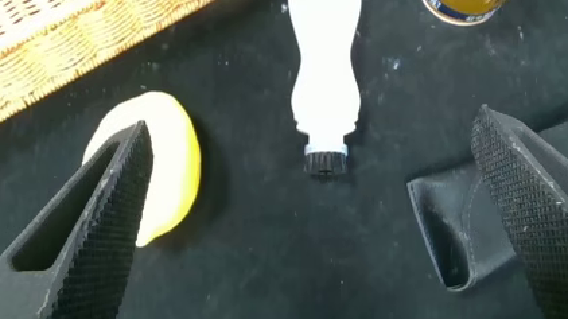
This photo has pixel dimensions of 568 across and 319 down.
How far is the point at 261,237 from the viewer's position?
28.0cm

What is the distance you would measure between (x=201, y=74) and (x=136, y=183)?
0.684 feet

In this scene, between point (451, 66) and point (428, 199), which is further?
point (451, 66)

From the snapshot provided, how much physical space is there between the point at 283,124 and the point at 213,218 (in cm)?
7.8

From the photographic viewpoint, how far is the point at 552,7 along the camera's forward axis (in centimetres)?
33.1

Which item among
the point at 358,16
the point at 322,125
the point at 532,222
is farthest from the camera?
the point at 358,16

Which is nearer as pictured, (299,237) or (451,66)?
(299,237)

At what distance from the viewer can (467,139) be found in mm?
303

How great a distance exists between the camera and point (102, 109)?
29.2 centimetres

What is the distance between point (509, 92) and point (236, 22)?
8.03 inches

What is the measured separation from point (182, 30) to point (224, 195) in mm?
124

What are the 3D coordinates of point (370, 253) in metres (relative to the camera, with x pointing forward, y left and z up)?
(0.282, -0.056, -0.060)

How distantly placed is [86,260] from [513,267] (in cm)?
28.3

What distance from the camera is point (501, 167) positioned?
0.11 metres

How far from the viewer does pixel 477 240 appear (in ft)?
0.83

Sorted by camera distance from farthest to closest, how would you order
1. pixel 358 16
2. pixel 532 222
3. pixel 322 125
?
pixel 358 16, pixel 322 125, pixel 532 222

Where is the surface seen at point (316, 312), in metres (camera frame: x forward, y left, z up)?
(0.272, -0.020, -0.094)

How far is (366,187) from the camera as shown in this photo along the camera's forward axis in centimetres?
29.2

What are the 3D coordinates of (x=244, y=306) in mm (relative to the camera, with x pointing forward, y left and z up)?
(270, 24, -90)

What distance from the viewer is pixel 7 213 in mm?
274

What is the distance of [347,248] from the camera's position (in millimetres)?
282

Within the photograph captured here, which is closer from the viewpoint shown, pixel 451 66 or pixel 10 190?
pixel 10 190

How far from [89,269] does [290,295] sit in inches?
8.17
